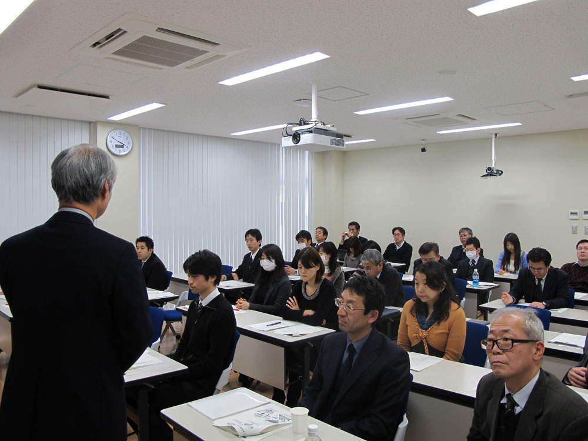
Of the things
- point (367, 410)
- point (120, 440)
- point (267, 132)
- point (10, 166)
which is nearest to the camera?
point (120, 440)

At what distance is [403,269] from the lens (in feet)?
26.6

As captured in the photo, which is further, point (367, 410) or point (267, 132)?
point (267, 132)

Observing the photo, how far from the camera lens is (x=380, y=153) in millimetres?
9922

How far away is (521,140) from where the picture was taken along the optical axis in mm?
8016

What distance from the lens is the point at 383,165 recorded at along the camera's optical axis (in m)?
9.88

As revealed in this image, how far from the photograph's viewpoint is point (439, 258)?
579 centimetres

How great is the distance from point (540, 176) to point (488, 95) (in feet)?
11.6

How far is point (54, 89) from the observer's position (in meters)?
4.91

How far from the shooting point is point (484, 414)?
1.79 meters

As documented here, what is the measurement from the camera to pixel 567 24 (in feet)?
10.2

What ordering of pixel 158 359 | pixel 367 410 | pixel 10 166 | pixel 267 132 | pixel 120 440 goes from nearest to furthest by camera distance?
pixel 120 440
pixel 367 410
pixel 158 359
pixel 10 166
pixel 267 132

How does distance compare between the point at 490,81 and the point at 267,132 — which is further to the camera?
the point at 267,132

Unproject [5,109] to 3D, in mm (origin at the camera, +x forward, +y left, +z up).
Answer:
(5973, 3807, 1463)

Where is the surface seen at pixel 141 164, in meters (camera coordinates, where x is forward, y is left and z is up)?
(7.39, 2.49, 0.91)

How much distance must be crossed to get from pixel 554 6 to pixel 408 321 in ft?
7.34

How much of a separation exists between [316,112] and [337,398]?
331 centimetres

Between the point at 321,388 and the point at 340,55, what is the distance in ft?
8.73

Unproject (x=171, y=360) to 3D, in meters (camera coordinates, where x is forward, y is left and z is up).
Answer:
(2.78, 0.75, -0.86)

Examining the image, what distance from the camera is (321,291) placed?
399cm

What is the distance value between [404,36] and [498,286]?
13.0 feet

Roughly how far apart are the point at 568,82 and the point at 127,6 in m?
4.14

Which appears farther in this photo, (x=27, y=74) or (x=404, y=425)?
(x=27, y=74)
